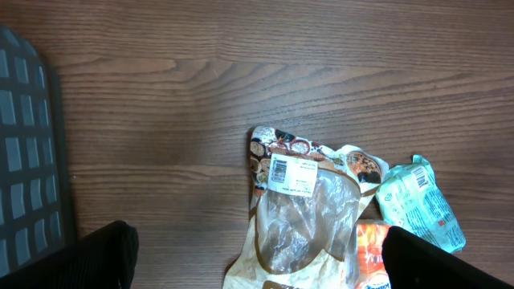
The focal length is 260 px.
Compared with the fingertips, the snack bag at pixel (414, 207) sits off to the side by 189 mm right.
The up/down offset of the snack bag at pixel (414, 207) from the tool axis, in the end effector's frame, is 133 mm down.
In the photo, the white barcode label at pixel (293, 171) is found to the right of the gripper.
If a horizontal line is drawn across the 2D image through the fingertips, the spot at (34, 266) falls below it.
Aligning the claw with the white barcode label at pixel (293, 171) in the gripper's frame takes 37 mm right and 71 mm down.
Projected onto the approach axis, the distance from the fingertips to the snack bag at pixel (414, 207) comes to 177 mm.
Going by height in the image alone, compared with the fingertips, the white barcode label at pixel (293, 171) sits higher.
